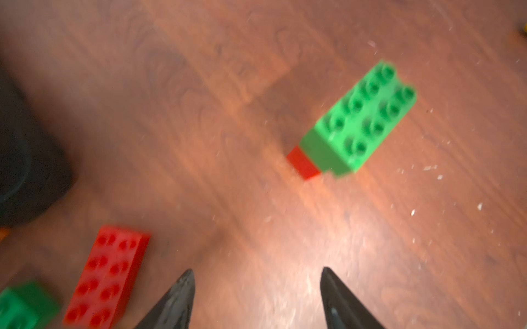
What's the distance between the gripper's fingertips and the lime lego brick at <350, 132>?
A. 3.3 in
B. 5.8 in
Answer:
A.
